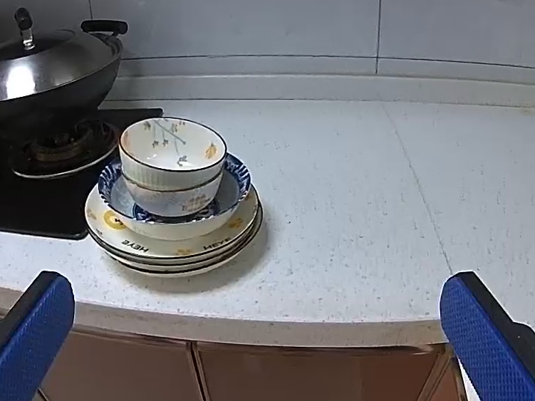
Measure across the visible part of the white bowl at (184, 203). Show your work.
Physical size ≈ 8.8 cm
Edges: (132, 197), (217, 191)
Size in pixels = √((217 − 132)² + (197 − 191)²) = 85 px
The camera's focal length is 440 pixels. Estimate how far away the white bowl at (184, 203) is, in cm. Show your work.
Depth = focal length × physical size / size in pixels = 440 × 8.8 / 85 = 45.6 cm
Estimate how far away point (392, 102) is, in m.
0.840
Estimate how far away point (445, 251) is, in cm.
45.9
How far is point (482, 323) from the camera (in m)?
0.082
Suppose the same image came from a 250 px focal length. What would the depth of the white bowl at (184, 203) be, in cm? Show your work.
Depth = focal length × physical size / size in pixels = 250 × 8.8 / 85 = 25.9 cm
